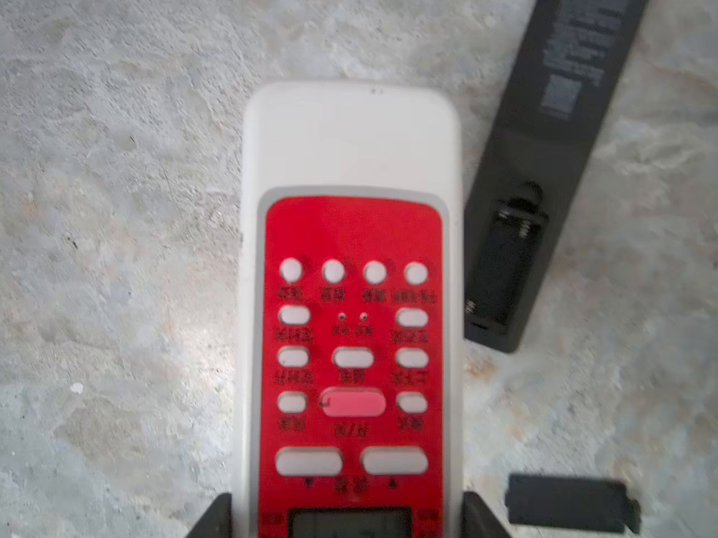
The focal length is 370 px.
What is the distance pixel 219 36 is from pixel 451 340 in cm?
21.0

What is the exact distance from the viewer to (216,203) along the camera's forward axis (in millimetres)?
211

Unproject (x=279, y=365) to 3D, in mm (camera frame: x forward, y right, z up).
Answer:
(80, -18, -20)

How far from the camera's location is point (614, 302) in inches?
7.36

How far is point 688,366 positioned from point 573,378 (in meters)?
0.050

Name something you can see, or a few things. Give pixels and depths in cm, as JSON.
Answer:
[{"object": "small flat black cover plate", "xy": [568, 503], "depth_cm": 18.4}, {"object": "slim black remote", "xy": [563, 135], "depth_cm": 18.0}, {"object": "mottled beige stone-look tabletop", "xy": [55, 175], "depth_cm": 22.4}]

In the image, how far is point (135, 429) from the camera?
21.4 cm

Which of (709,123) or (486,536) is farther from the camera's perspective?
(709,123)

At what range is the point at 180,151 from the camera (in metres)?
0.214

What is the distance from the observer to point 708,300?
18.3 centimetres

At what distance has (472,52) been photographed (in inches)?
7.78

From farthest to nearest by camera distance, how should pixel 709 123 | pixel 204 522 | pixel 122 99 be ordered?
pixel 122 99 → pixel 709 123 → pixel 204 522

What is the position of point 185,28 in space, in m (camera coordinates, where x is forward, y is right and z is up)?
(0.216, -0.098, 0.125)

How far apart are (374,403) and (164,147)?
0.201 m

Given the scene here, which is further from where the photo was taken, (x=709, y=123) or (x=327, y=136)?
(x=709, y=123)

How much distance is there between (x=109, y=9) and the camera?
0.726 ft

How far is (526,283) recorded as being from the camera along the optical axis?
0.175 meters

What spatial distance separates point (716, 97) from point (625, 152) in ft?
0.133
